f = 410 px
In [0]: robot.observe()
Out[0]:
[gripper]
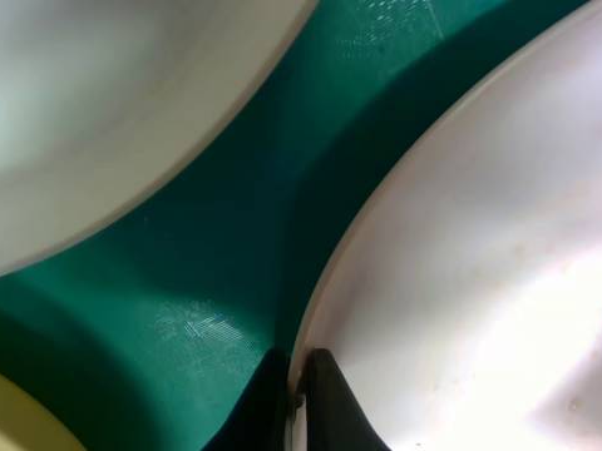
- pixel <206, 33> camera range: 0.07 metres
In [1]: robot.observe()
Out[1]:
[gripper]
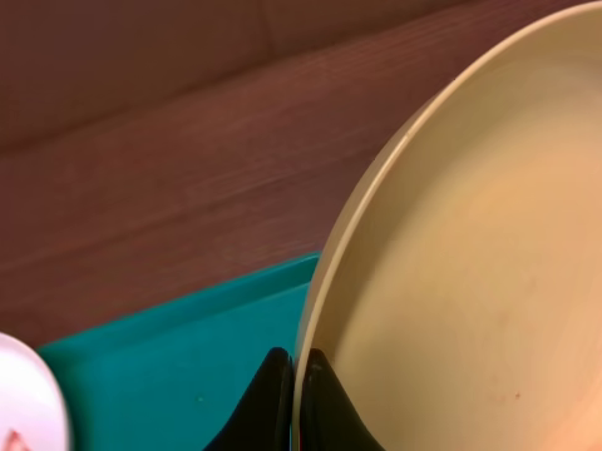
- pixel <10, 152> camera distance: 0.44 metres
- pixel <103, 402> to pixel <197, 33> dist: 0.33 metres
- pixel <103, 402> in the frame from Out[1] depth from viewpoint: 0.28 metres
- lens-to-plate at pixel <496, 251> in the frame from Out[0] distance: 0.09 metres
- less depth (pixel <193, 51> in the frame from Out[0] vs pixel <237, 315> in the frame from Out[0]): pixel <193, 51> in the frame from Out[0]
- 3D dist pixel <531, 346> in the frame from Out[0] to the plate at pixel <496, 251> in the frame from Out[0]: 0.03 metres
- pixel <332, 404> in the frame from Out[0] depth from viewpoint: 0.07 metres
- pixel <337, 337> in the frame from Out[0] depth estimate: 0.10 metres
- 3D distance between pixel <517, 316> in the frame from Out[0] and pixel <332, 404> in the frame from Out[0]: 0.06 metres
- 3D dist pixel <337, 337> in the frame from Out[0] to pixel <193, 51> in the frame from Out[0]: 0.07 metres
